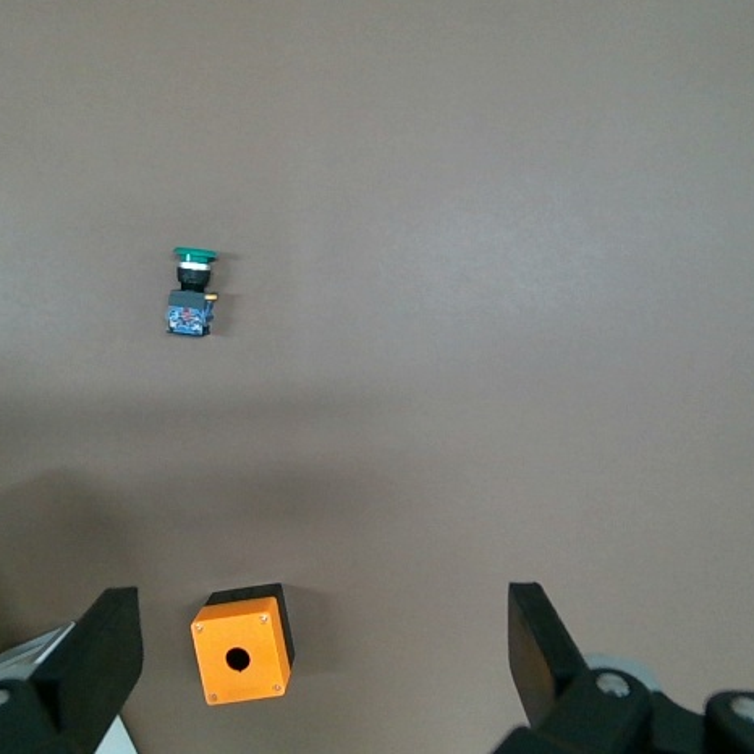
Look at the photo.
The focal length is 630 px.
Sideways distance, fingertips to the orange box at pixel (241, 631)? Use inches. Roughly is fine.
Left by 4 in
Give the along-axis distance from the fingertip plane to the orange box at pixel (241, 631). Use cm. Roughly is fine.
37 cm
